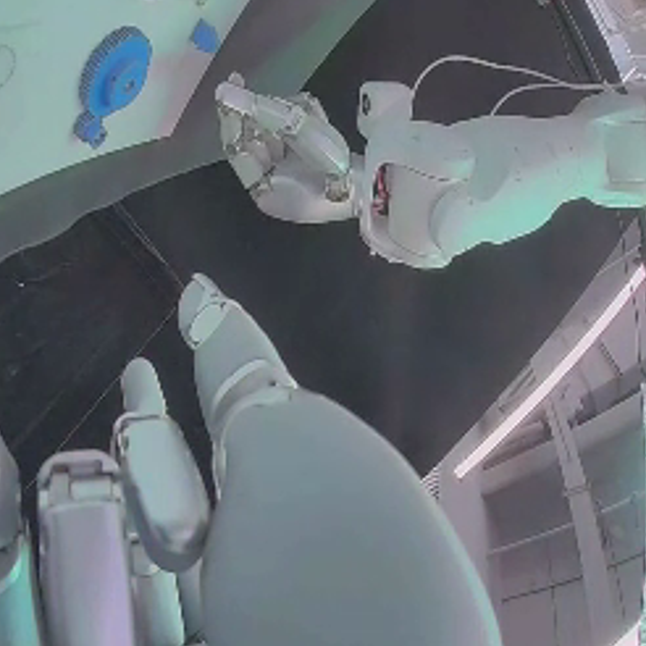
Prompt: Would you say the spot at (489, 389) sits under 0.7 meters away from the camera?
Response: no

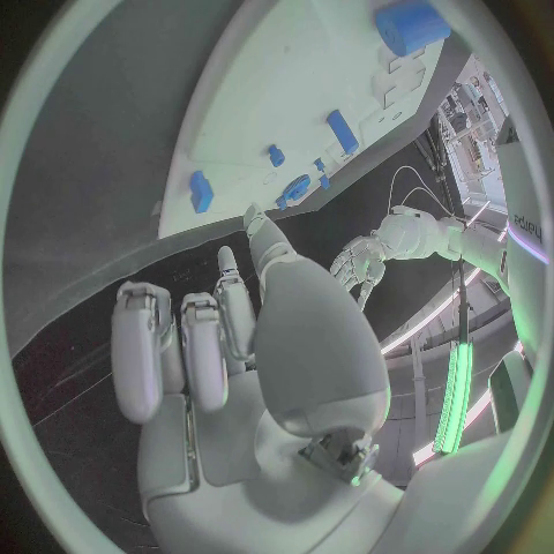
Prompt: Would you say the spot at (397, 314) sits under 2 meters away from the camera?
Response: yes

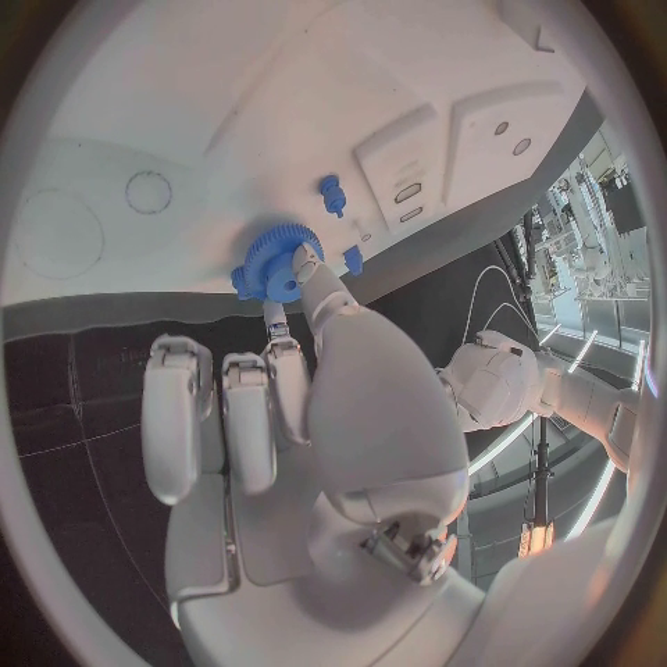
Prompt: Would you say the spot at (335, 238) sits under 0.38 meters away from the camera?
Response: yes

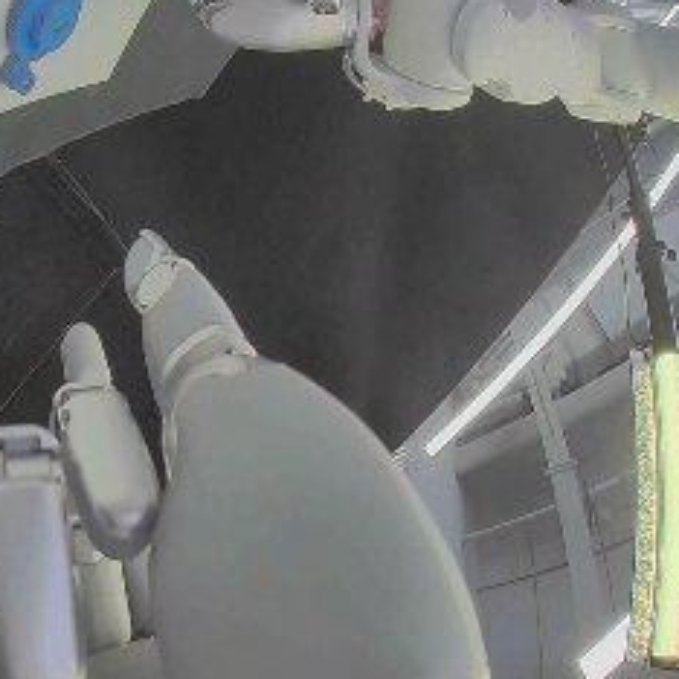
Prompt: Would you say the spot at (509, 398) sits under 7 meters away from the camera?
Response: yes

